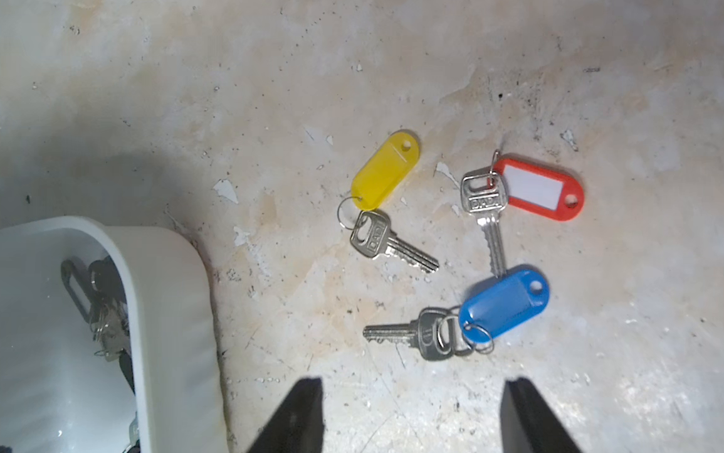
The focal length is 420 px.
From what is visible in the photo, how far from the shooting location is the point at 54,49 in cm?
32.6

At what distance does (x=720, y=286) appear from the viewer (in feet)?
0.607

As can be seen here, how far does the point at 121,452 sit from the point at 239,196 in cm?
18.2

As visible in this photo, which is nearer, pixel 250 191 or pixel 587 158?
pixel 587 158

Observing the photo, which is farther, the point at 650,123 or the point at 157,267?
the point at 157,267

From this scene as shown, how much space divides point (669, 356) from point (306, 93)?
22.8 cm

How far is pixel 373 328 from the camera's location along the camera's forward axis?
0.246m

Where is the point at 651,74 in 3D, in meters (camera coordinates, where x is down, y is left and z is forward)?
(-0.068, -0.140, 0.186)

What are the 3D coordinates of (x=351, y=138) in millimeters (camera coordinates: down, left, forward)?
(-49, 5, 244)

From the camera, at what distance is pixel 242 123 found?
0.270 meters

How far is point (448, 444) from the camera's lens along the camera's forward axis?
0.777 feet

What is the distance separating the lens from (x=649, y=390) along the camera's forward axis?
0.200 metres

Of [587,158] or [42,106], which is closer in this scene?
[587,158]

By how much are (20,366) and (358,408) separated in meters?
0.222

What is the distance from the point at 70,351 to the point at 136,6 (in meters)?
0.227

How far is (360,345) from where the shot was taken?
25.1 centimetres

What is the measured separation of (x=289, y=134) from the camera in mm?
258

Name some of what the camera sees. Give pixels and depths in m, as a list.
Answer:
- blue tag (504, 300): 0.216 m
- red tag (540, 189): 0.207 m
- yellow tag (385, 170): 0.235 m
